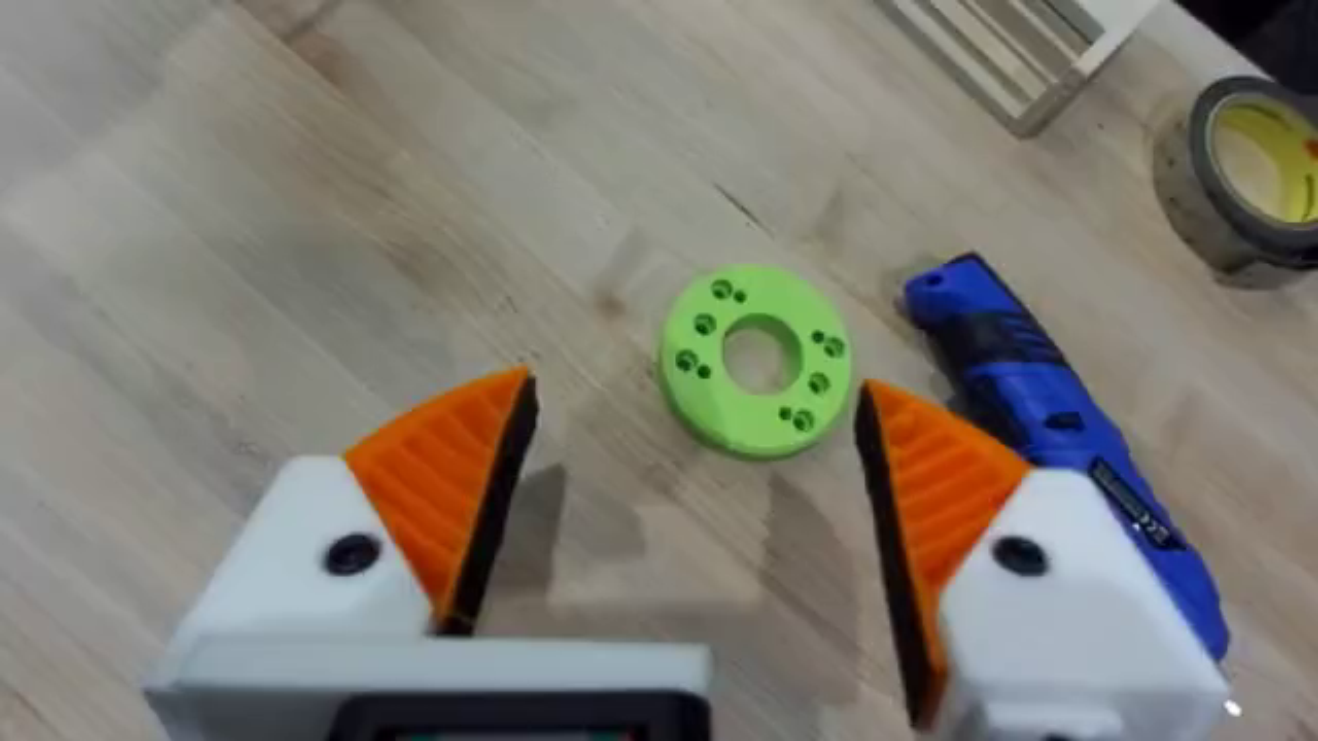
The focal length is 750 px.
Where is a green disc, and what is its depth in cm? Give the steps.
Location: (748, 297)
Edge pixels: (753, 266), (753, 457)
Size in the image = 457 - 266 = 191 px
Real size ~ 8.8 cm
Distance = focal length * real size / size in the image = 750 * 8.8 / 191 = 34.6 cm
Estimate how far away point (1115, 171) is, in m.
0.42
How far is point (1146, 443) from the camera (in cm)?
37.8
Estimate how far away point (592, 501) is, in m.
0.32
